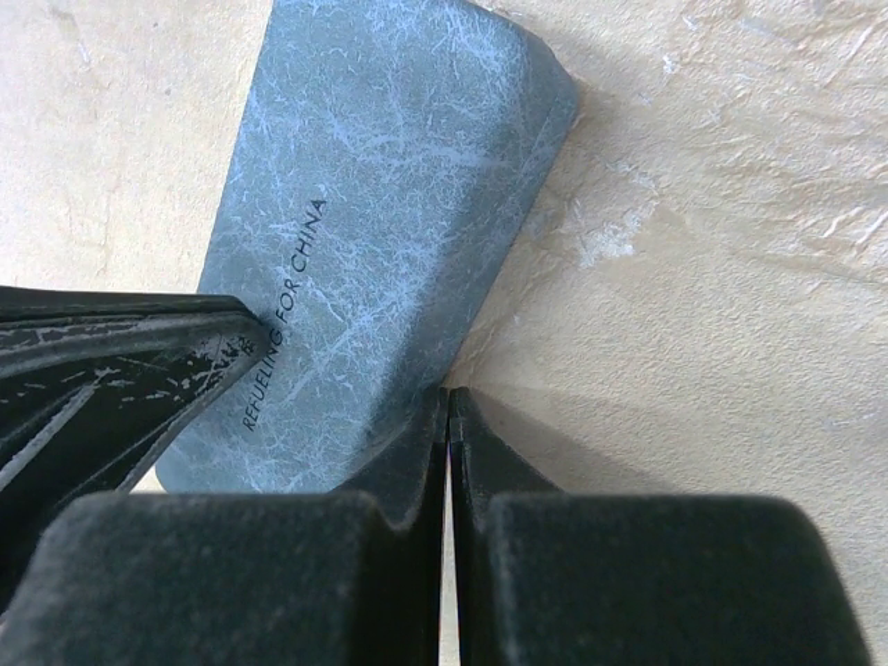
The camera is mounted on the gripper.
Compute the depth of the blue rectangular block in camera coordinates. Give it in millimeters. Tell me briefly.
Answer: 112mm or so.
